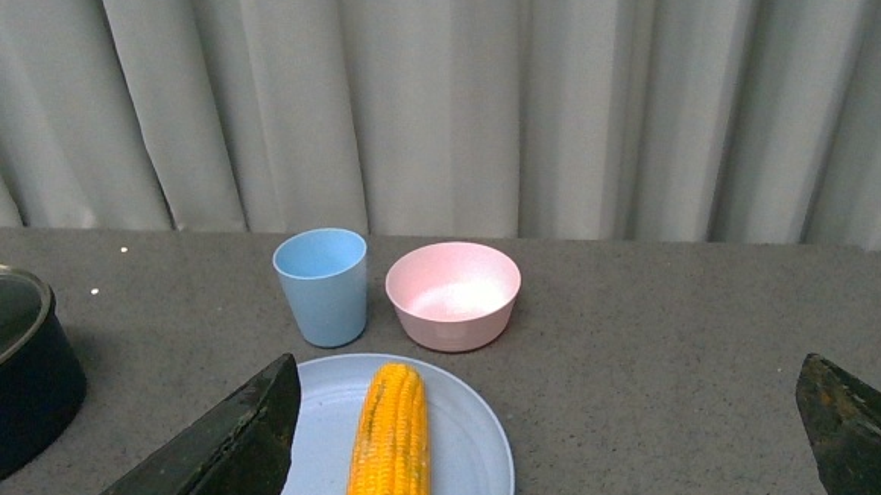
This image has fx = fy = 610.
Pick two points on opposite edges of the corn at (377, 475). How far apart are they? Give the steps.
True size ≈ 4.8 cm
Edges: (349, 474), (428, 479)
Size in the image = √((428 - 349)² + (479 - 474)²) = 79 px
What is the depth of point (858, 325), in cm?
55.4
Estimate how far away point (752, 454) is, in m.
0.429
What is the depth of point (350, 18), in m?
0.590
